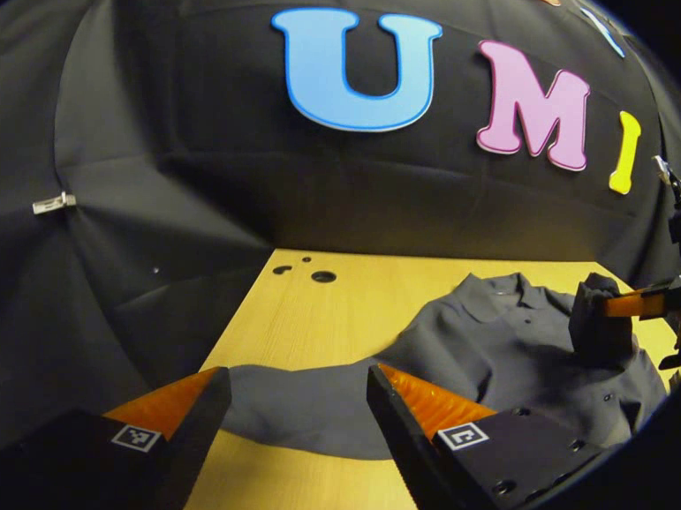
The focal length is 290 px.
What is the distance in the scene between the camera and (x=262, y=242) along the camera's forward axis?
70.0 centimetres

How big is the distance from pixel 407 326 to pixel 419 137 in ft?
1.335

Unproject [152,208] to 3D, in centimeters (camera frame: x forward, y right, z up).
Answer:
(51.3, -40.9, 11.5)

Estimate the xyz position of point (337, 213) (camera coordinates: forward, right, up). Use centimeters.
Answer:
(64.2, -0.5, 10.6)

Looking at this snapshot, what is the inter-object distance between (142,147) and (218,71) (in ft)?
0.835

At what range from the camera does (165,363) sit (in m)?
0.541

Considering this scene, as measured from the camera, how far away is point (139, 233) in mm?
501

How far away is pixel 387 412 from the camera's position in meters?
0.111

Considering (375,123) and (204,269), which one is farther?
(204,269)

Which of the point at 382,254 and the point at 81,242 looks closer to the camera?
the point at 81,242

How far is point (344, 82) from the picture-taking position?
1.444ft

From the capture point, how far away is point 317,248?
0.716 metres

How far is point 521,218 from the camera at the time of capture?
2.061 ft

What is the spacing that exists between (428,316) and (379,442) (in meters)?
0.284

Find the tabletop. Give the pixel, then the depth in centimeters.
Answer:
(306,310), 48.0 centimeters

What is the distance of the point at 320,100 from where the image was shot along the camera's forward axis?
45.7 centimetres

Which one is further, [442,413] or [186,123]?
[186,123]

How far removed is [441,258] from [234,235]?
53.6 centimetres
